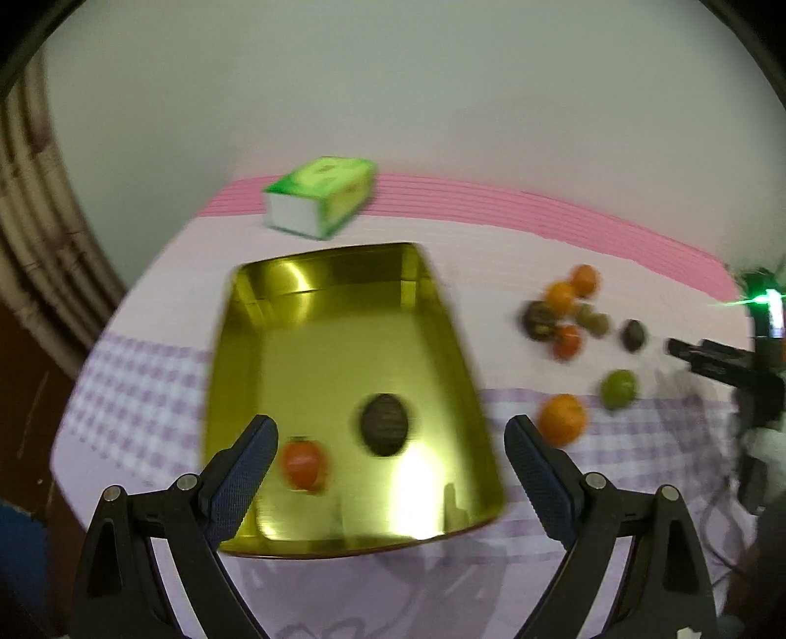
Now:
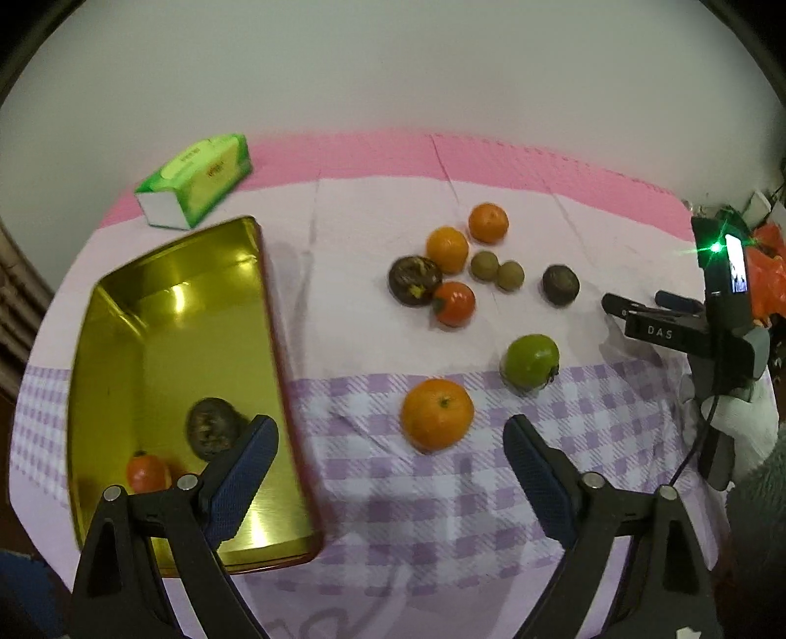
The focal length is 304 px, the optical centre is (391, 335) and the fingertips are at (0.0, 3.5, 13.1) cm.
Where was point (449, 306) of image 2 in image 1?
[565, 343]
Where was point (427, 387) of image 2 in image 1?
[560, 400]
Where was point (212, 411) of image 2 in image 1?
[395, 404]
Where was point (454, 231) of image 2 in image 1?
[567, 286]
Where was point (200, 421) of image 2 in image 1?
[382, 412]
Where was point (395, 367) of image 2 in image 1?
[525, 384]
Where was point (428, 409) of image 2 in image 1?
[563, 414]
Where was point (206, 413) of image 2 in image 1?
[389, 405]
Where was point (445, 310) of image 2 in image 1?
[561, 346]
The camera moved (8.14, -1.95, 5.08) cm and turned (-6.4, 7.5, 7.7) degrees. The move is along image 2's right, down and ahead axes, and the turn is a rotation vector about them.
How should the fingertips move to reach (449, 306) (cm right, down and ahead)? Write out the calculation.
Same point in image 1: (565, 343)
Lens distortion: too large to triangulate
Depth ≈ 19.9 cm
Right of the camera = (x - centre x) * depth / focal length = (449 - 391) * 19.9 / 304 = 3.8 cm
Down from the camera = (y - centre y) * depth / focal length = (306 - 335) * 19.9 / 304 = -1.9 cm
Offset = (right, down, depth) - fingertips = (3.8, -1.9, 19.9) - (0.0, 3.5, 13.1) = (3.8, -5.4, 6.8) cm
Would closing now pinch that exact spot? no
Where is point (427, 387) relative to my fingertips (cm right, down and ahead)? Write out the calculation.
Same point in image 1: (560, 400)
Lens distortion: too large to triangulate
Depth ≈ 16.1 cm
Right of the camera = (x - centre x) * depth / focal length = (427 - 391) * 16.1 / 304 = 1.9 cm
Down from the camera = (y - centre y) * depth / focal length = (387 - 335) * 16.1 / 304 = 2.8 cm
Offset = (right, down, depth) - fingertips = (1.9, 2.8, 16.1) - (0.0, 3.5, 13.1) = (1.9, -0.7, 3.0) cm
Would closing now pinch that exact spot? no
